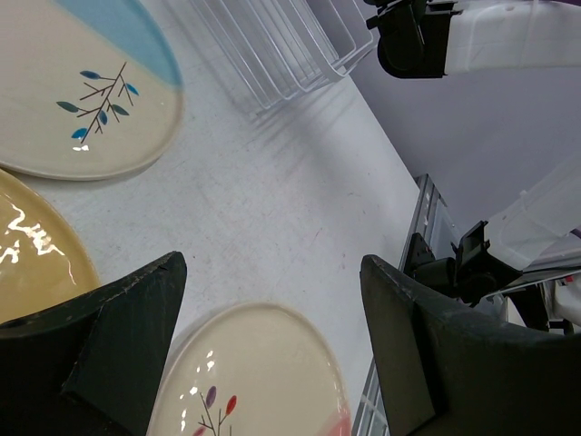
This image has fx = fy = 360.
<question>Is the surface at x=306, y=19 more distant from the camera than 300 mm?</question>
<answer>yep</answer>
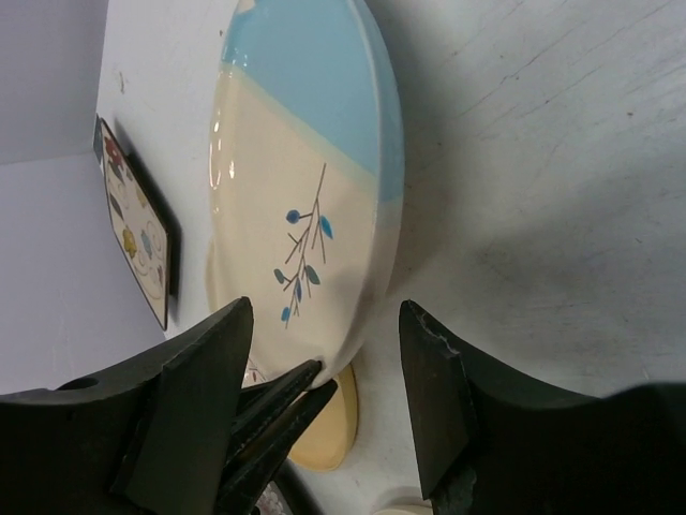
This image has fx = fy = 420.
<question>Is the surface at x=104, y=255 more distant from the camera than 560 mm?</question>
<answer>yep</answer>
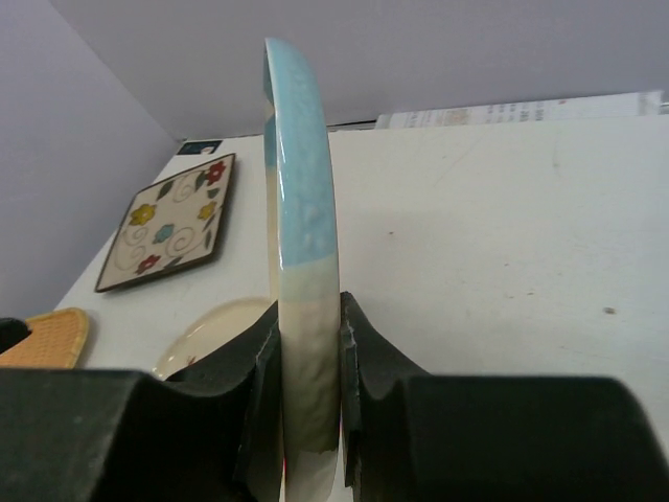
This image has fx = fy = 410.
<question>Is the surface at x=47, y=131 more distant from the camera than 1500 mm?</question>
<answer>nope</answer>
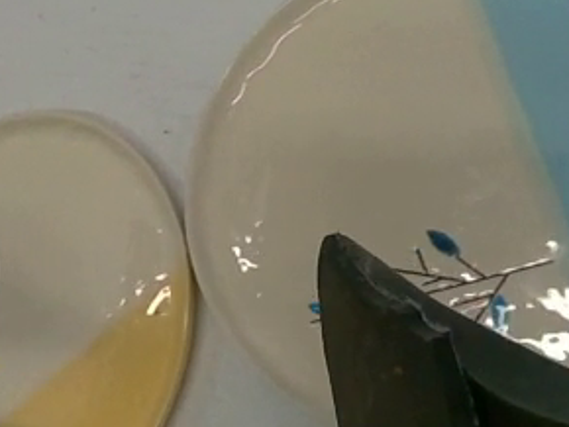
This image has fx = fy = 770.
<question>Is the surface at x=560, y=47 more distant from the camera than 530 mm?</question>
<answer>nope</answer>
